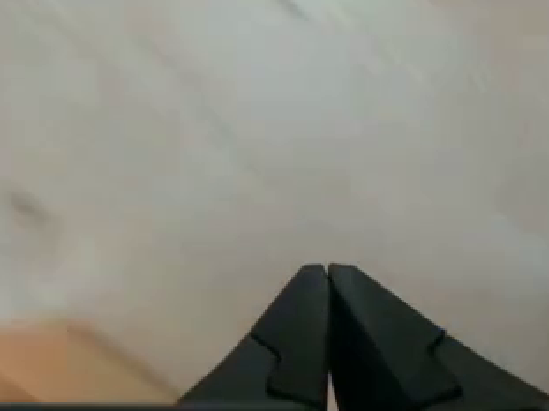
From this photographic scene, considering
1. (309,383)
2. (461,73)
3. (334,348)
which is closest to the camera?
(309,383)

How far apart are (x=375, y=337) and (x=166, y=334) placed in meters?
0.171

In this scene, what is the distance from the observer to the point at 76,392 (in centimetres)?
23.5

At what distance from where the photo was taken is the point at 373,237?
0.221 meters

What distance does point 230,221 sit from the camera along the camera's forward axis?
0.740 ft

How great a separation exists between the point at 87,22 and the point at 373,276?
0.152 metres

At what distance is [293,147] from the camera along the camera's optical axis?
221 mm

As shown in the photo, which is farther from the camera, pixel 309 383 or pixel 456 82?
pixel 456 82

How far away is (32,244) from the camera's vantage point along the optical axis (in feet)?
0.764

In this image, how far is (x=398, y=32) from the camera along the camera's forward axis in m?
0.214

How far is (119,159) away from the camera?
22.7 cm

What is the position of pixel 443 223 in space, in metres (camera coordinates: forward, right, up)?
(0.218, 0.065, -0.007)

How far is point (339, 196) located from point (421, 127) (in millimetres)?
40

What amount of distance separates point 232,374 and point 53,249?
0.189 metres

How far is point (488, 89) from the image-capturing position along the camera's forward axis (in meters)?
0.213

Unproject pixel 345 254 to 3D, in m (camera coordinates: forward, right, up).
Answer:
(0.222, 0.027, -0.019)

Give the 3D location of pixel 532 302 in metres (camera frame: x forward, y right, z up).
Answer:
(0.217, 0.098, -0.037)

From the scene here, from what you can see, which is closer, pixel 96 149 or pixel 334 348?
pixel 334 348

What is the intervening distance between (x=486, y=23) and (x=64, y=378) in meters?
0.218

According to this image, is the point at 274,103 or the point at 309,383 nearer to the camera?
the point at 309,383

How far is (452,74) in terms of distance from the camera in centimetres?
21.3

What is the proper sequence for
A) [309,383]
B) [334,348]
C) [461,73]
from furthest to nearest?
[461,73]
[334,348]
[309,383]

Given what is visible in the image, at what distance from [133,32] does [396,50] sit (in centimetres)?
10.3
